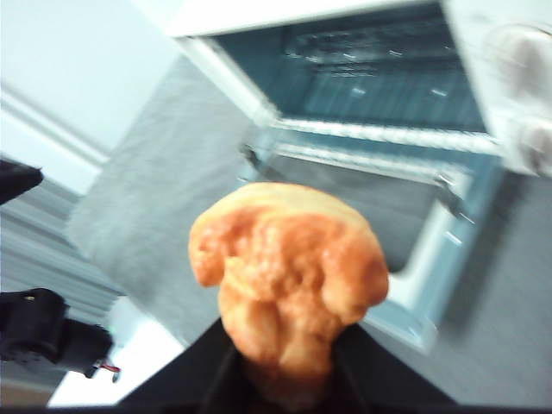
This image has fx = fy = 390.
<question>How big is the depth gap between the spot at pixel (x=58, y=42) and the spot at pixel (x=514, y=35) (mm)? Format: JSON</question>
<answer>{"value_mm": 1119}</answer>
<question>How big is the depth gap between the spot at pixel (x=196, y=297) and the spot at pixel (x=389, y=243) (mm)? Format: JSON</question>
<answer>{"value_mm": 115}</answer>
<question>How big is the depth gap between the spot at pixel (x=535, y=90) and the spot at pixel (x=297, y=210) (mm)? Format: JSON</question>
<answer>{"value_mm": 141}</answer>
<question>Work out how far the spot at pixel (x=19, y=40) is from the camera's viewpoint. Answer in mm. Format: JSON</question>
<answer>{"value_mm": 1251}</answer>
